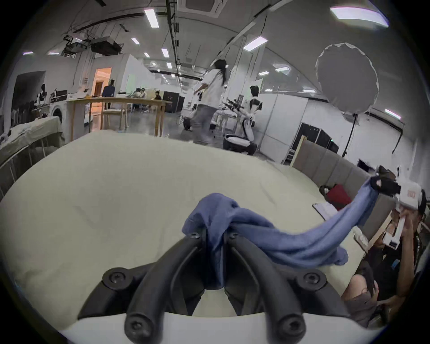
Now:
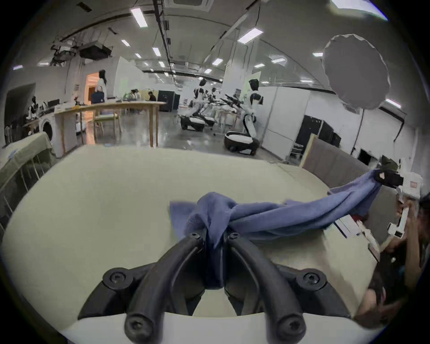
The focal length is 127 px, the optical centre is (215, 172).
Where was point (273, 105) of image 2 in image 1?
[272, 111]
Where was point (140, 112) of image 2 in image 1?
[144, 111]
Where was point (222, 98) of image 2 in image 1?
[224, 102]
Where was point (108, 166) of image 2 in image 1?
[121, 145]
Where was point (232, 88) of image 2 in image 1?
[235, 94]
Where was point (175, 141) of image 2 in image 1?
hidden
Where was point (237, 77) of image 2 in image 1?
[241, 83]
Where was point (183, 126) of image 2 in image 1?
[185, 127]
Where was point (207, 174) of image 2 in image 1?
[202, 158]
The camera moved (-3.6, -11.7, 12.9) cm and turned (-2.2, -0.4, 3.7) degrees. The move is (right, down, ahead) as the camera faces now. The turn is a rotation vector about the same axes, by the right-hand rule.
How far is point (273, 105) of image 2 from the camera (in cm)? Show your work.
Match in image 1: (272, 111)
Lens distortion: too large to triangulate
Depth: about 281.0 cm
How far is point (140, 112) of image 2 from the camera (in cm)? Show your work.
Match in image 1: (144, 111)
Lens distortion: too large to triangulate
Depth: about 514.7 cm
